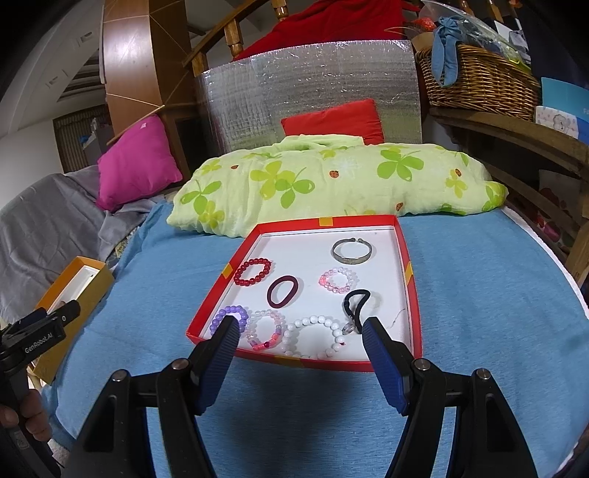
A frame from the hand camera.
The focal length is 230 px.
the surface at column 314, row 450 depth from viewpoint (centimeters):
14.5
depth at the surface at column 337, row 189 (centimeters):
42.2
the surface at column 339, row 157 vs the surface at column 437, row 229 depth delta (centimeters):
7.1
